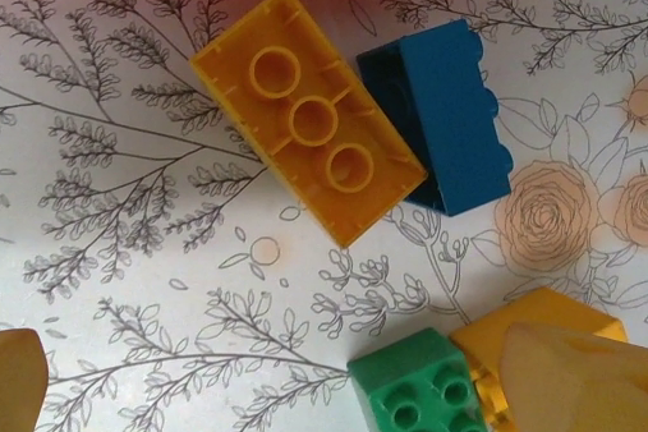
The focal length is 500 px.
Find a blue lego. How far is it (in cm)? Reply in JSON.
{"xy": [444, 118], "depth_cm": 12.6}
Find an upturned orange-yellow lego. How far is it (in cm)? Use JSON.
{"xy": [306, 129], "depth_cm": 13.3}
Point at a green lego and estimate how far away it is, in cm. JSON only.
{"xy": [424, 412], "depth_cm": 14.5}
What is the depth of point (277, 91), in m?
0.131
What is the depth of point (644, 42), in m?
0.171
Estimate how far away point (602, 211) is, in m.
0.173
